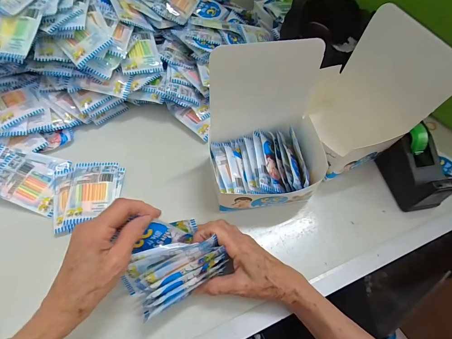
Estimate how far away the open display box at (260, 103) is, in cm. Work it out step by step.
Edge pixels: (268, 41), (268, 205)
True size ~ 21.9 cm
Apparent size = 205 - 41 = 164 px
Focal length ~ 270 px
Distance = focal length * true size / apparent size = 270 * 21.9 / 164 = 36.1 cm
